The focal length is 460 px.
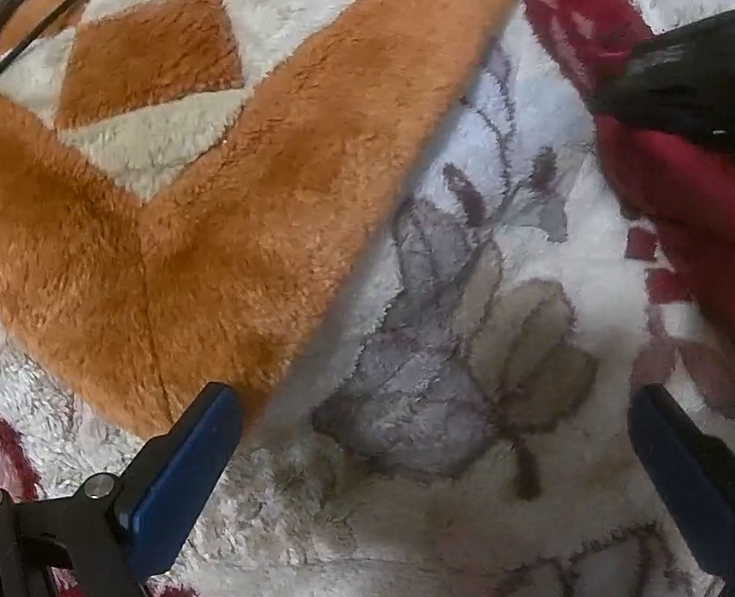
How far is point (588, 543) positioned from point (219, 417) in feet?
0.446

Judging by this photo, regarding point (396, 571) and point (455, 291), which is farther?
point (455, 291)

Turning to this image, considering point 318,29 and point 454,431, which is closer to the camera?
point 318,29

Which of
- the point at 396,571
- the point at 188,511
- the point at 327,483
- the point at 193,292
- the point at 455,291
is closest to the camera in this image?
the point at 188,511

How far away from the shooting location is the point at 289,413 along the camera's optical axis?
15.6 cm

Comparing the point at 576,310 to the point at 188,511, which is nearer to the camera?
the point at 188,511

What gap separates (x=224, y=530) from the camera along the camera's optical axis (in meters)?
0.152

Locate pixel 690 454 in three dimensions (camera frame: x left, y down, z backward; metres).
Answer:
(-0.062, 0.033, -0.069)

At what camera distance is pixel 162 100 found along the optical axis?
13.0cm

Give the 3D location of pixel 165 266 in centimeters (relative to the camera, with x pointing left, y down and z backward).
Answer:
(5.8, -0.8, -12.1)

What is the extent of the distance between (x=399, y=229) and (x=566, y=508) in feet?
0.400

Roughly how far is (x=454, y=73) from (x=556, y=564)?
19.3cm

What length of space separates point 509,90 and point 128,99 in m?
0.159

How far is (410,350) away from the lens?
0.181 m

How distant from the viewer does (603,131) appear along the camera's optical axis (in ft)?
0.665

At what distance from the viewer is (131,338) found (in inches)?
4.54

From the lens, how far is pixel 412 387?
0.179 m

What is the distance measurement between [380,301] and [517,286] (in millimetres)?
82

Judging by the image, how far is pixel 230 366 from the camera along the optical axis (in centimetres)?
11.9

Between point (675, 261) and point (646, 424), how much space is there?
0.173 meters

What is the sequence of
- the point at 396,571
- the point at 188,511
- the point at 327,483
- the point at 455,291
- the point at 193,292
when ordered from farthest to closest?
1. the point at 455,291
2. the point at 327,483
3. the point at 396,571
4. the point at 193,292
5. the point at 188,511

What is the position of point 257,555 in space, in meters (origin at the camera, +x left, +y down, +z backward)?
(0.044, 0.097, -0.149)

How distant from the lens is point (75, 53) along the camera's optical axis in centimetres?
13.4
